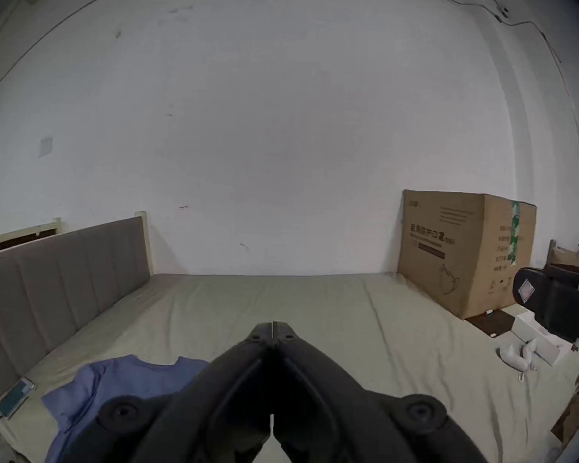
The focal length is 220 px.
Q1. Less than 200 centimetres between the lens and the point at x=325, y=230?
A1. yes

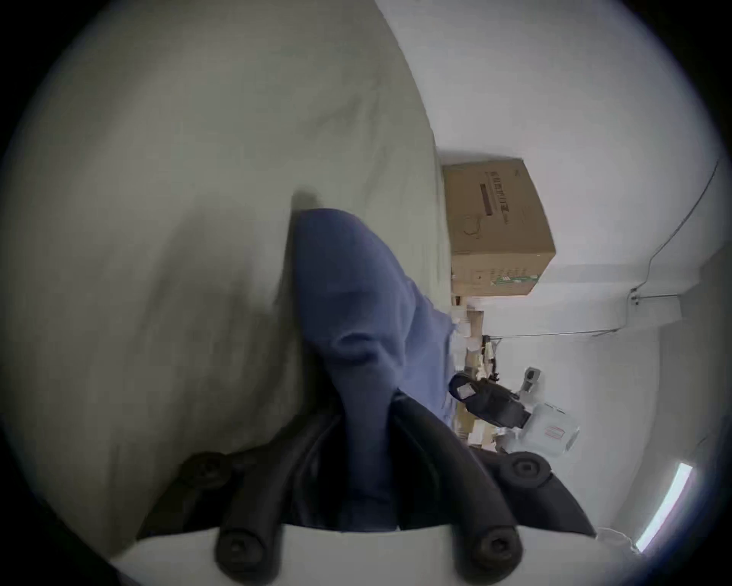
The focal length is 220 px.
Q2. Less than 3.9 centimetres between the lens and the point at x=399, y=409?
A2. no

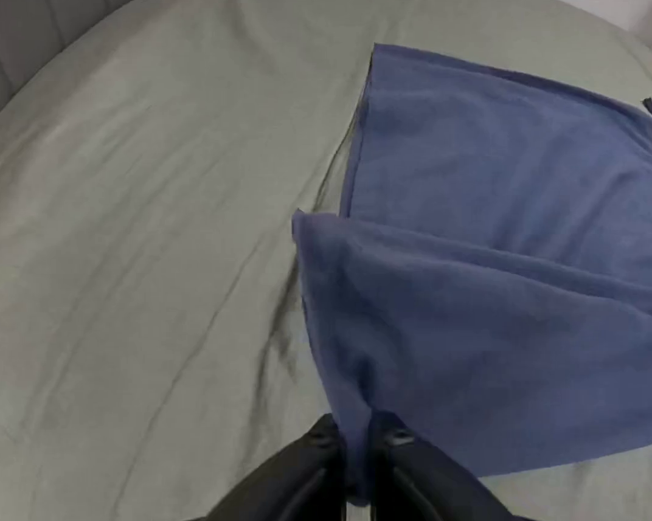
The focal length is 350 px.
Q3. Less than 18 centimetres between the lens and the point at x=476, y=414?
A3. yes

